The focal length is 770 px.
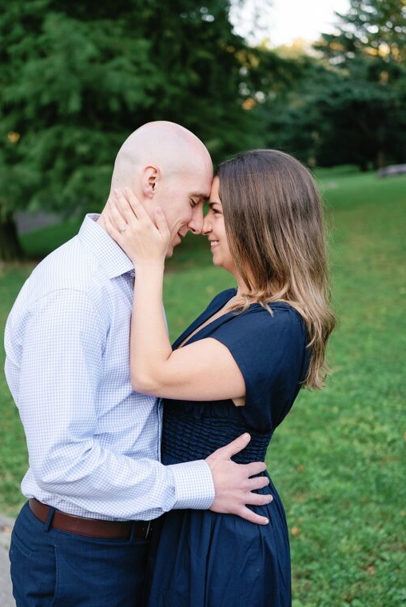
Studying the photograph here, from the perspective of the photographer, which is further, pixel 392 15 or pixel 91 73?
pixel 91 73

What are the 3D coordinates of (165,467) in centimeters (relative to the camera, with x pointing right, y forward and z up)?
(-10, 211, -45)

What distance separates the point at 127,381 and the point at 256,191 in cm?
66

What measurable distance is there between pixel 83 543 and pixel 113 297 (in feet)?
2.21

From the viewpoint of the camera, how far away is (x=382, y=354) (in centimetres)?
865

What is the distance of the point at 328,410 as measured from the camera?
23.4ft

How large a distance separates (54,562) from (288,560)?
736mm

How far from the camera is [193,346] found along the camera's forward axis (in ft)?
6.93

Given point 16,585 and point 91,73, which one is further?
point 91,73

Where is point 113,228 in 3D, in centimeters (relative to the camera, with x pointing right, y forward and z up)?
(-25, 218, 21)

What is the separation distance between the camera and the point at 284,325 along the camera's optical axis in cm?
215

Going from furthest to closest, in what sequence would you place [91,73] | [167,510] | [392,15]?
1. [91,73]
2. [392,15]
3. [167,510]

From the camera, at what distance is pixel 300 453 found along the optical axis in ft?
20.2

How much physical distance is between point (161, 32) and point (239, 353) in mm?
13905

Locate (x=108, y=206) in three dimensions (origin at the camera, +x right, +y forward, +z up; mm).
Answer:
(-273, 2234, 279)

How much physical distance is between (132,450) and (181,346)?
370 mm

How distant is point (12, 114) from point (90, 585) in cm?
1294

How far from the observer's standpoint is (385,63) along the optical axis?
106 ft

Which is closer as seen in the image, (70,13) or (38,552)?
(38,552)

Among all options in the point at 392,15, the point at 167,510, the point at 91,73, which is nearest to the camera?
the point at 167,510

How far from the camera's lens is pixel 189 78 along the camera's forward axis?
580 inches

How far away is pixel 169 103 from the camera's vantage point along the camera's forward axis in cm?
1466

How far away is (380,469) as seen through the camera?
18.9 ft
